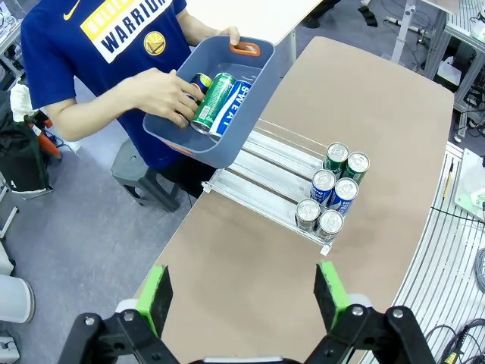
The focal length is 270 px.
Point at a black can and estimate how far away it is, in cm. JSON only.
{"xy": [199, 80], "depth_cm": 56.4}
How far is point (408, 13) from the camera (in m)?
1.255
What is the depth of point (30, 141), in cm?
150.2
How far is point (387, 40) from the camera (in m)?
2.068
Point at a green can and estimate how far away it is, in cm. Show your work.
Pixel: (214, 101)
Opposite edges: (198, 130), (228, 73)
Size in pixels = √((228 - 198)² + (130 - 73)²) = 64 px
True size ≈ 13.6 cm
Depth = focal length · true size / size in pixels = 270 · 13.6 / 64 = 57.4 cm
